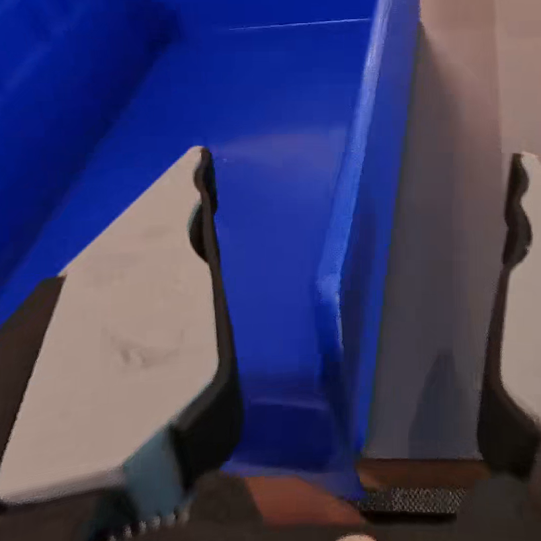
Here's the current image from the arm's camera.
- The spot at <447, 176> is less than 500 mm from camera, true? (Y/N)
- Y
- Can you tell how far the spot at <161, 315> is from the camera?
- 88 mm
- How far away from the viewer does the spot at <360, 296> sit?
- 126 mm
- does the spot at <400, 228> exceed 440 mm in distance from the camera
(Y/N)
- N
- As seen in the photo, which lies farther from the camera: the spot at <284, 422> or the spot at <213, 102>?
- The spot at <213, 102>
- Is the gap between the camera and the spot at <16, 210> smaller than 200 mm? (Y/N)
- N
